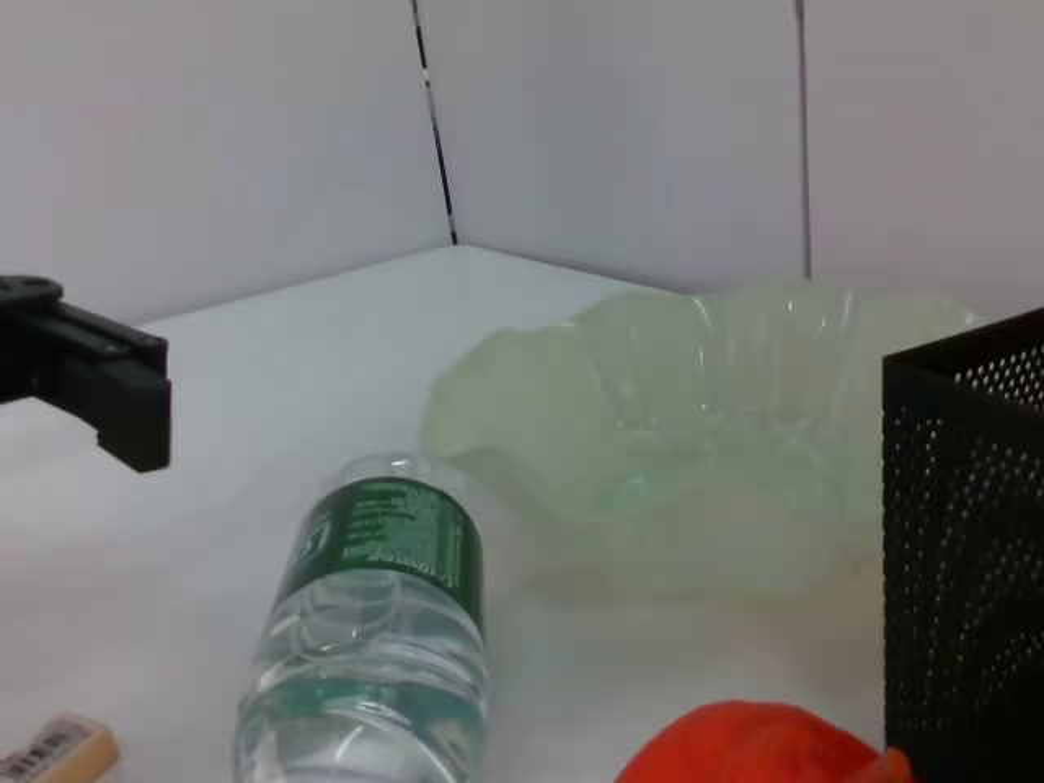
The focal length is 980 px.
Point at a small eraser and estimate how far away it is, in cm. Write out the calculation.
Location: (74, 749)
Endpoints: (20, 747), (116, 747)
Size in pixels = 116 − 20 = 96 px
Actual size ≈ 2.6 cm
Distance = focal length × actual size / size in pixels = 980 × 2.6 / 96 = 26.5 cm
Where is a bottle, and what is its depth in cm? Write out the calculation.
Location: (367, 677)
Endpoints: (269, 618), (480, 618)
Size in pixels = 480 − 269 = 211 px
Actual size ≈ 5.4 cm
Distance = focal length × actual size / size in pixels = 980 × 5.4 / 211 = 25.1 cm
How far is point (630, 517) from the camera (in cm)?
28.6
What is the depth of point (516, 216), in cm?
80.9
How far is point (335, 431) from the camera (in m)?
0.515
